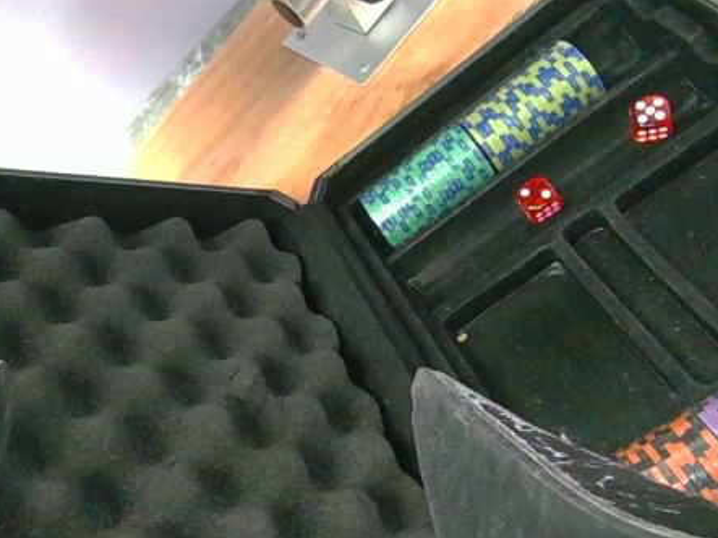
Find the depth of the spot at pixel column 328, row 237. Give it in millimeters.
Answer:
393
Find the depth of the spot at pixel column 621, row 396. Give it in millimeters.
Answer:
345
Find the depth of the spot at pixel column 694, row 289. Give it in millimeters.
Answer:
346
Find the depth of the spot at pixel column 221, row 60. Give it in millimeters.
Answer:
576
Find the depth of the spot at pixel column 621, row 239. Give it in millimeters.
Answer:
368
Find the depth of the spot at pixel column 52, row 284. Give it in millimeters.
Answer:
306
